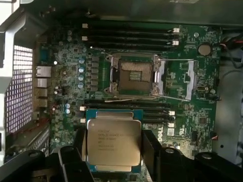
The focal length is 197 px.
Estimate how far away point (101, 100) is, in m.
0.342
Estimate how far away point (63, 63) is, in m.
0.342
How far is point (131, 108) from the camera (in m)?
0.340
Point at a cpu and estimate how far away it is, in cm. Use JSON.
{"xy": [113, 144], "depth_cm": 13.7}
